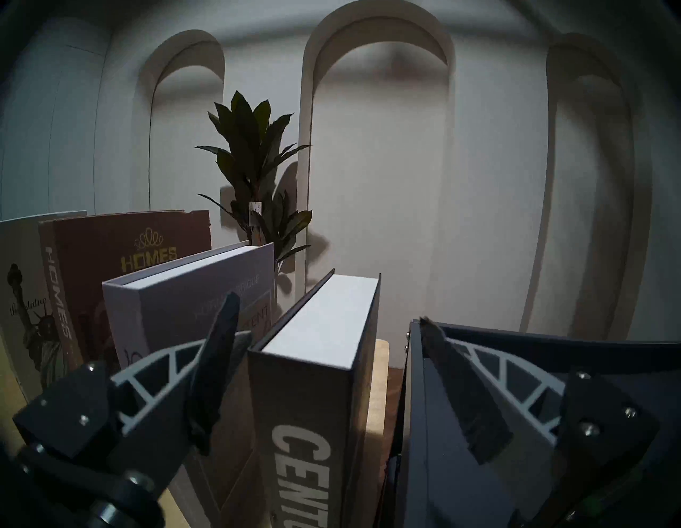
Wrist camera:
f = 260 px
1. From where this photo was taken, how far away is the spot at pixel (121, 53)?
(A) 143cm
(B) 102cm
(A)
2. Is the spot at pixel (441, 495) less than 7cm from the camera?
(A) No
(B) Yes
(A)
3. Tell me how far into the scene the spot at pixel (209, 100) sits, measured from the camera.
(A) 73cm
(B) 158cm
(B)
